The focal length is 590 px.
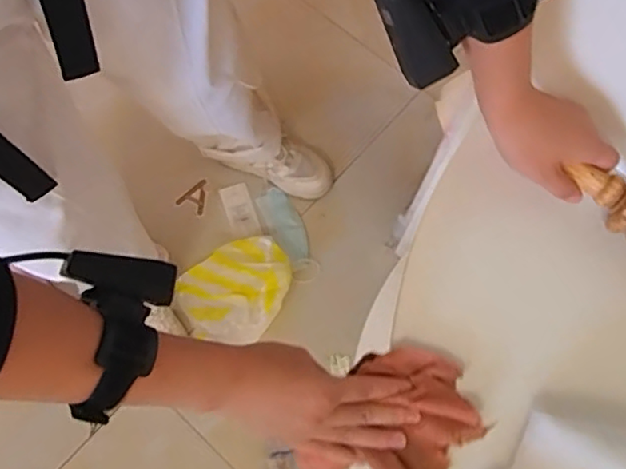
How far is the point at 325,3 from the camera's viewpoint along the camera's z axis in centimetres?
131.4

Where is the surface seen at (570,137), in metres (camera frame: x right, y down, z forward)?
(0.192, -0.072, 0.450)

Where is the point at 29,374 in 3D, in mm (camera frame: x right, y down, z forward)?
(-151, 74, 310)

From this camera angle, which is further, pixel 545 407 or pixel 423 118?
pixel 423 118

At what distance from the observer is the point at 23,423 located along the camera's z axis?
101.0cm

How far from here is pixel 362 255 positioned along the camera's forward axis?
1.156 m

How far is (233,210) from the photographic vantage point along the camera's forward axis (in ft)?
3.800

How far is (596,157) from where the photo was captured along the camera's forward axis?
1.528 feet

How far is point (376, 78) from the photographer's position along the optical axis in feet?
4.150

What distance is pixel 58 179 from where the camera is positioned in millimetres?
593

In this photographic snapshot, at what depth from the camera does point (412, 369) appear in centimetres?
46.8

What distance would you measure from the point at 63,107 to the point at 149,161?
0.544 metres

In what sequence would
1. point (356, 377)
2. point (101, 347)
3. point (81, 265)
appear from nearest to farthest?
point (101, 347) → point (81, 265) → point (356, 377)

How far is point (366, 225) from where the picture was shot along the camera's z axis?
1168mm

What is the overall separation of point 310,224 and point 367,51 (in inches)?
15.78

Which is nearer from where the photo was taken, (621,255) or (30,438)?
(621,255)

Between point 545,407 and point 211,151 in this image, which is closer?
point 545,407

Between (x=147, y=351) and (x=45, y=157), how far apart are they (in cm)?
31.6

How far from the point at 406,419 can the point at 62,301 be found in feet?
0.871

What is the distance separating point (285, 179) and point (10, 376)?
84.4 centimetres

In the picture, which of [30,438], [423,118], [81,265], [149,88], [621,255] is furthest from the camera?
[423,118]

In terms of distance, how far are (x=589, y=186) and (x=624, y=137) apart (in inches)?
2.10

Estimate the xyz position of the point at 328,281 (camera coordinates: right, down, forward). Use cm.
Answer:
(3.1, 9.2, 115.5)
